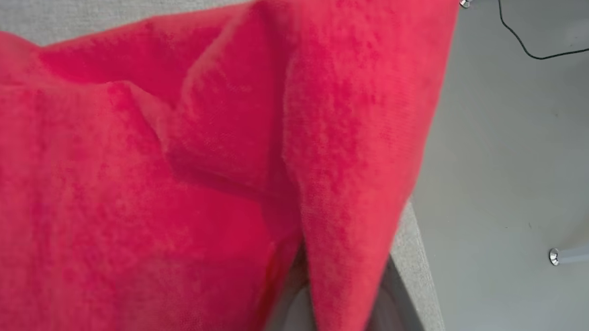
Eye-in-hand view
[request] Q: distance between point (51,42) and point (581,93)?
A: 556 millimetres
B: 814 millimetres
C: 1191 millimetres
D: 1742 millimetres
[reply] C
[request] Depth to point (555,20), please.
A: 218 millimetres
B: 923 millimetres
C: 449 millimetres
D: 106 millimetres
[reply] B
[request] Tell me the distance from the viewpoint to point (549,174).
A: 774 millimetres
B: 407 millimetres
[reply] A
